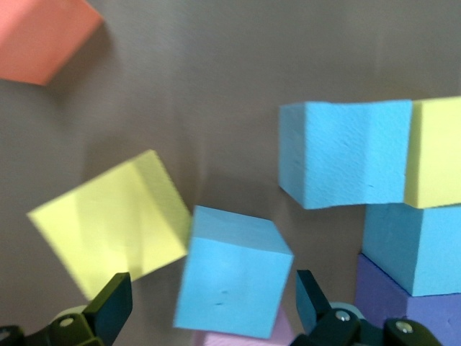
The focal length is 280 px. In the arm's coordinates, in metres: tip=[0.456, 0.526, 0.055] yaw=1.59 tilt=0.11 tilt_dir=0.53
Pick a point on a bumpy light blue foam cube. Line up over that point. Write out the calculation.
Bumpy light blue foam cube: at (413, 243)
Spot straight below the gripper: (213, 275)
Error right in the image: about 0.126 m
Error up in the image: about 0.012 m
Image right, in the arm's axes = (cos(yaw), sin(yaw)) = (cos(1.59), sin(1.59)) = (-0.019, 1.000)
Image up, in the arm's axes = (-sin(yaw), cos(yaw)) = (-1.000, -0.019)
Move = error right * image right + error up * image up = 0.126 * (-0.019, 1.000) + 0.012 * (-1.000, -0.019) = (-0.014, 0.126) m
Target = tip + move = (0.456, 0.526) + (-0.014, 0.126) = (0.442, 0.652) m
Distance to move = sqrt((-0.014)^2 + 0.126^2) = 0.127 m
Already lined up (within 0.02 m)? 0.127 >= 0.02, so no
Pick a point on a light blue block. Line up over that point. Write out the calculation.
Light blue block: at (239, 259)
Spot straight below the gripper: (213, 275)
Error right in the image: about 0.015 m
Error up in the image: about 0.011 m
Image right, in the arm's axes = (cos(yaw), sin(yaw)) = (cos(1.59), sin(1.59)) = (-0.019, 1.000)
Image up, in the arm's axes = (-sin(yaw), cos(yaw)) = (-1.000, -0.019)
Move = error right * image right + error up * image up = 0.015 * (-0.019, 1.000) + 0.011 * (-1.000, -0.019) = (-0.011, 0.015) m
Target = tip + move = (0.456, 0.526) + (-0.011, 0.015) = (0.445, 0.541) m
Distance to move = sqrt((-0.011)^2 + 0.015^2) = 0.019 m
Already lined up (within 0.02 m)? 0.019 < 0.02, so yes
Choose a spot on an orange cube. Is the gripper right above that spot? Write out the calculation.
Orange cube: at (42, 32)
Spot straight below the gripper: (213, 275)
Error right in the image: about -0.086 m
Error up in the image: about 0.136 m
Image right, in the arm's axes = (cos(yaw), sin(yaw)) = (cos(1.59), sin(1.59)) = (-0.019, 1.000)
Image up, in the arm's axes = (-sin(yaw), cos(yaw)) = (-1.000, -0.019)
Move = error right * image right + error up * image up = -0.086 * (-0.019, 1.000) + 0.136 * (-1.000, -0.019) = (-0.134, -0.089) m
Target = tip + move = (0.456, 0.526) + (-0.134, -0.089) = (0.322, 0.437) m
Distance to move = sqrt((-0.134)^2 + (-0.089)^2) = 0.161 m
Lined up (within 0.02 m)? 0.161 >= 0.02, so no
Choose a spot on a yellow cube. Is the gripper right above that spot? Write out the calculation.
Yellow cube: at (433, 184)
Spot straight below the gripper: (213, 275)
Error right in the image: about 0.127 m
Error up in the image: about 0.053 m
Image right, in the arm's axes = (cos(yaw), sin(yaw)) = (cos(1.59), sin(1.59)) = (-0.019, 1.000)
Image up, in the arm's axes = (-sin(yaw), cos(yaw)) = (-1.000, -0.019)
Move = error right * image right + error up * image up = 0.127 * (-0.019, 1.000) + 0.053 * (-1.000, -0.019) = (-0.055, 0.126) m
Target = tip + move = (0.456, 0.526) + (-0.055, 0.126) = (0.401, 0.652) m
Distance to move = sqrt((-0.055)^2 + 0.126^2) = 0.137 m
Lined up (within 0.02 m)? 0.137 >= 0.02, so no
